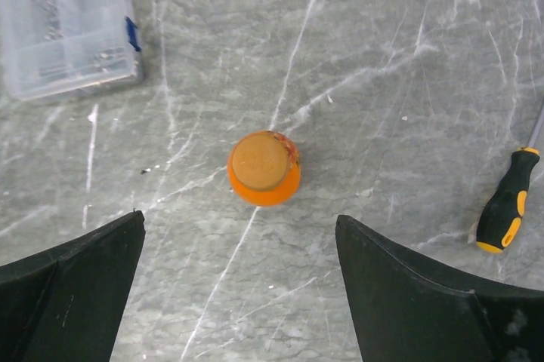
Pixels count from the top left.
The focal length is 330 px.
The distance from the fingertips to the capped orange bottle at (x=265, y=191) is 3.2 inches.
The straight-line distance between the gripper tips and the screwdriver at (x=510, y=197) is 11.0 inches.
